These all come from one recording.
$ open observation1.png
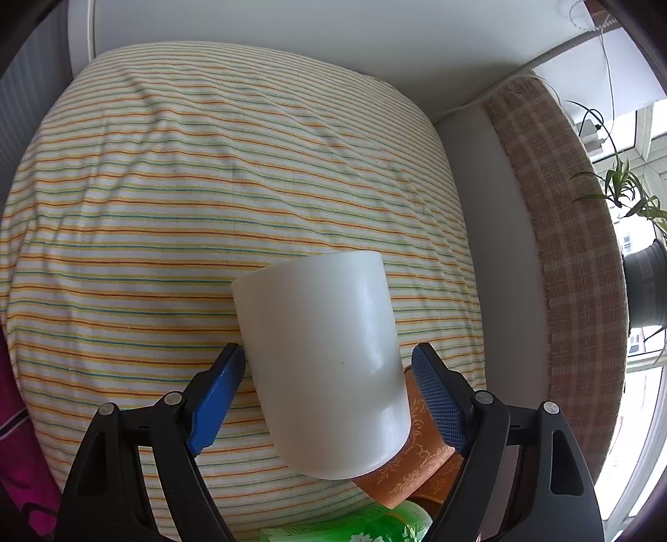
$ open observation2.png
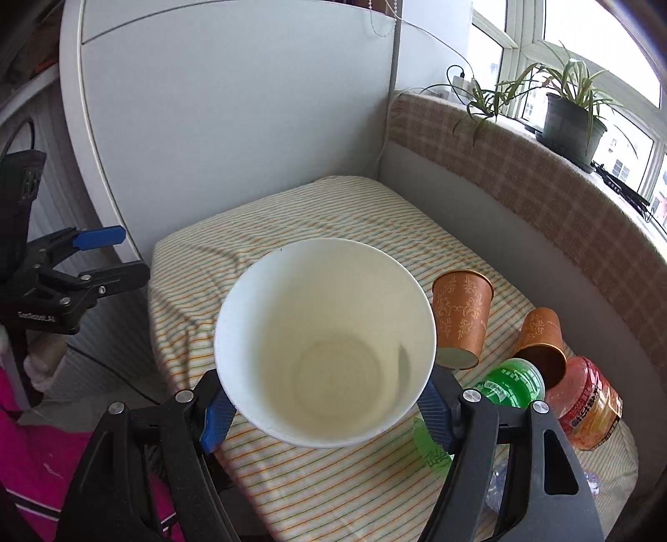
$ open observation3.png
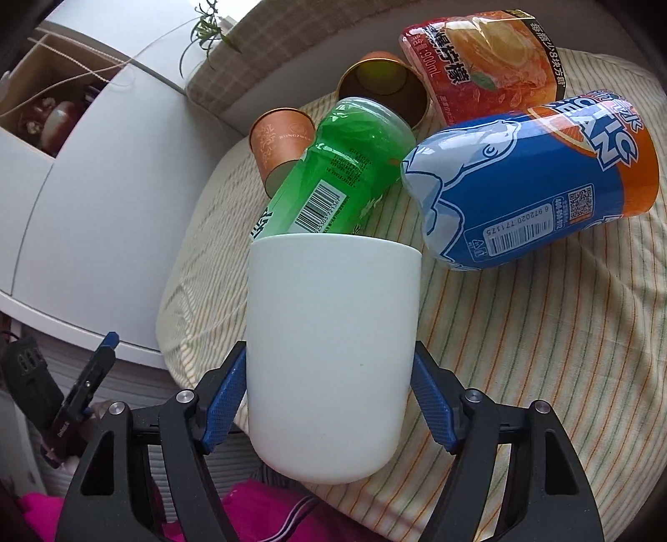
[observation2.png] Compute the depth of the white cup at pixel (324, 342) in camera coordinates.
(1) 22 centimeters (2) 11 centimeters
2
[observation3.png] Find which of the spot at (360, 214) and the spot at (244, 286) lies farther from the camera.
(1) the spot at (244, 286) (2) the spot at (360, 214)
1
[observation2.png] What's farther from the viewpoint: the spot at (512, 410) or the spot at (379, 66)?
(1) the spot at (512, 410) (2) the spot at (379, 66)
2
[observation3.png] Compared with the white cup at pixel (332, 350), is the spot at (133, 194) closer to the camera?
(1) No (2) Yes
1
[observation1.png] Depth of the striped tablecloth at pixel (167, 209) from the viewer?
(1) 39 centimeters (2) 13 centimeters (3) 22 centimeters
2
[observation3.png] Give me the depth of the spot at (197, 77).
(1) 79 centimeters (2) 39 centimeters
2
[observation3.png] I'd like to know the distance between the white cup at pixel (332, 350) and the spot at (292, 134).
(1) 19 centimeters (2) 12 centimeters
1
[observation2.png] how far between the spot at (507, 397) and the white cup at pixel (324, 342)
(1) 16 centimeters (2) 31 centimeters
1
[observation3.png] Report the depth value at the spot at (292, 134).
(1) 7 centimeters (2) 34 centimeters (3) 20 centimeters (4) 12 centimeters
3
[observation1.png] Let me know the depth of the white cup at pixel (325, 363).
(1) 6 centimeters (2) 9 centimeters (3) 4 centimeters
2
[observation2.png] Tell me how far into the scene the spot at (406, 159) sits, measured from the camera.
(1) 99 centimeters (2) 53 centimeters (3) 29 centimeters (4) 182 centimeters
2
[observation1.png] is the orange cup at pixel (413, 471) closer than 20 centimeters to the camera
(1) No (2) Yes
2
